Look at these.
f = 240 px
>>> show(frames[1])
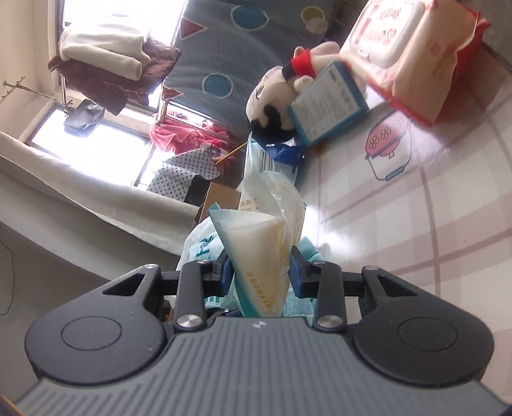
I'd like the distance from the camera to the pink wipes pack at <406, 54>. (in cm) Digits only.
13.2
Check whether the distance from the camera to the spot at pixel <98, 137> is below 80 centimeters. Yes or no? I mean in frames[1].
No
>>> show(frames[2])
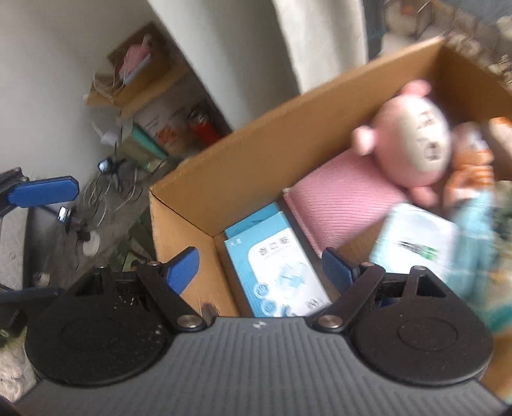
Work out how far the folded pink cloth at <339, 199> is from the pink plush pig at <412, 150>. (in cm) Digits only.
9.6
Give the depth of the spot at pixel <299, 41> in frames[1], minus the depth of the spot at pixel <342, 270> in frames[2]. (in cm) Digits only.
109.5
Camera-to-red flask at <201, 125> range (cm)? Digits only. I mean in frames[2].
80.8
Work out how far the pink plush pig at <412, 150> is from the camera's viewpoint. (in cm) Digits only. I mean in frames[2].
20.4
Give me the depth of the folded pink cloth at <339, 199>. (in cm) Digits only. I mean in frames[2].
24.9
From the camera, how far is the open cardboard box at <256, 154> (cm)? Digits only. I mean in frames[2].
22.7
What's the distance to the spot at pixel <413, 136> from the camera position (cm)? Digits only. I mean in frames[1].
17.5
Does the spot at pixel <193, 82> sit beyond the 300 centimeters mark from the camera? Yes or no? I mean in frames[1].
No
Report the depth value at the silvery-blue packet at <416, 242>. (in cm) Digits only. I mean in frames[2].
17.6
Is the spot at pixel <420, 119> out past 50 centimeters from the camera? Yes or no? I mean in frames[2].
No
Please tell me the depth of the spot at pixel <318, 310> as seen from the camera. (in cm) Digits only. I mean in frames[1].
6.2
